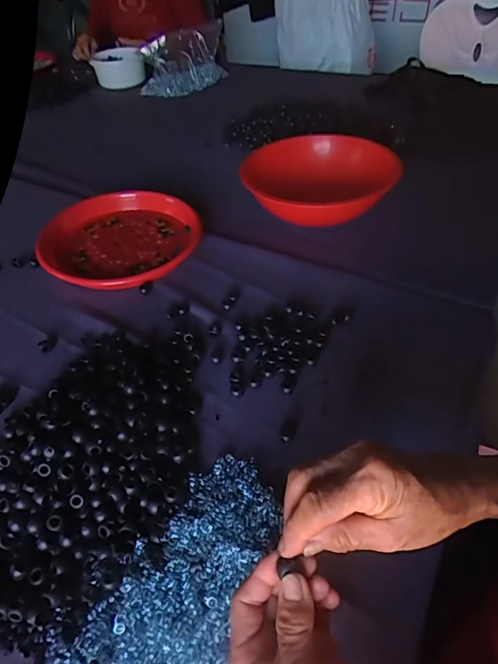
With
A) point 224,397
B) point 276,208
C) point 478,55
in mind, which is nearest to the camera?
point 224,397

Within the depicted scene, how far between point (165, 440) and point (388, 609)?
22.7cm

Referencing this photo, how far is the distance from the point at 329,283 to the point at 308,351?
0.136m

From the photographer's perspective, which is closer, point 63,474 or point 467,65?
point 63,474

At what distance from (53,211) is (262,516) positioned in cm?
65.4

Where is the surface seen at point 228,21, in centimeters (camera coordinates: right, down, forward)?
(-11.5, -175.6, 242.3)

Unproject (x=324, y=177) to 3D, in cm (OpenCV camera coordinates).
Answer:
(13.1, -26.5, 73.6)

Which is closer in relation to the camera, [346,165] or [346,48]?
[346,165]

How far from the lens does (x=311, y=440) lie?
1.384ft

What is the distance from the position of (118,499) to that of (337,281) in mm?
386

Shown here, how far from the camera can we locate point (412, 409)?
45.8 cm

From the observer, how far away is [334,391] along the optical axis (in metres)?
0.466

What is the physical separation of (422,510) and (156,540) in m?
0.214

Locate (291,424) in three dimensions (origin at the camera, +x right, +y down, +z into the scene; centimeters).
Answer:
(4.3, 9.3, 43.3)

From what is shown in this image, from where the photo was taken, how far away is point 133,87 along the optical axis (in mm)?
1218

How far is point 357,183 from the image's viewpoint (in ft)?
2.359

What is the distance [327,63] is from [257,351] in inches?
53.99

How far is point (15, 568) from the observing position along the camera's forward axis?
33.6 cm

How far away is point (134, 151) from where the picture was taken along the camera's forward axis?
87.4 cm

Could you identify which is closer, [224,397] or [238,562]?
[238,562]

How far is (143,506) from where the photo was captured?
37.2 centimetres

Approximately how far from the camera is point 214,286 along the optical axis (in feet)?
1.925

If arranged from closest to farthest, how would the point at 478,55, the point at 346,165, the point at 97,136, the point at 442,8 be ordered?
1. the point at 346,165
2. the point at 97,136
3. the point at 442,8
4. the point at 478,55
